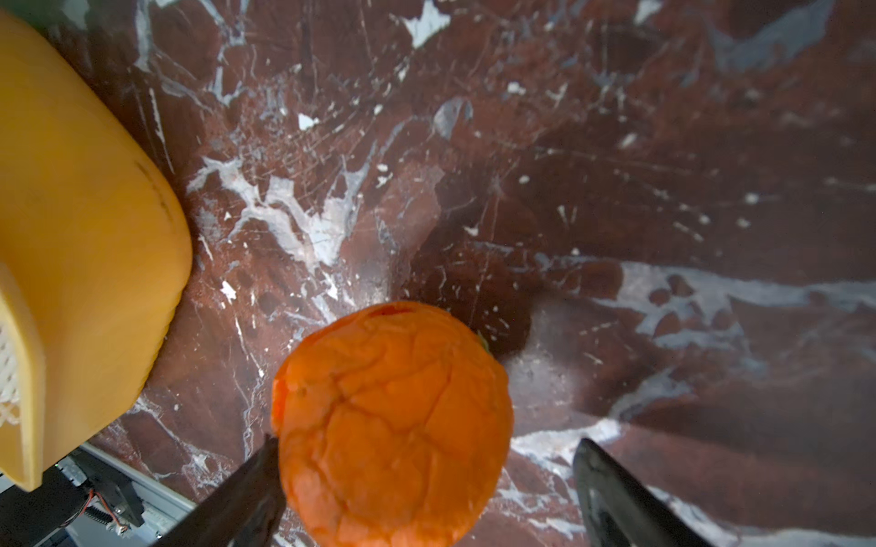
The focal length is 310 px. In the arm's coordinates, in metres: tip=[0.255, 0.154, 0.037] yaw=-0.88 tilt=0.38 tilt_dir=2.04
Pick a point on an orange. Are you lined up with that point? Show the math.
Orange: pixel (393, 415)
Going straight down, the gripper lands at: (459, 382)
Gap right in the picture ≈ -0.003 m
Gap up in the picture ≈ 0.026 m (measured parallel to the ground, though from here the point appears below the landing spot)
Picture right, in the arm's axes = (cos(yaw), sin(yaw)) = (cos(-0.88), sin(-0.88)) = (0.637, -0.771)
Picture up, in the arm's axes = (-sin(yaw), cos(yaw)) = (0.771, 0.637)
Move = gap right × picture right + gap up × picture up = -0.003 × (0.637, -0.771) + 0.026 × (0.771, 0.637) = (0.018, 0.019) m
Goal = tip + move = (0.255, 0.154) + (0.018, 0.019) = (0.273, 0.173) m
Length of the move = √(0.018² + 0.019²) = 0.026 m
Lined up (within 0.02 m)? 0.026 ≥ 0.02, so no
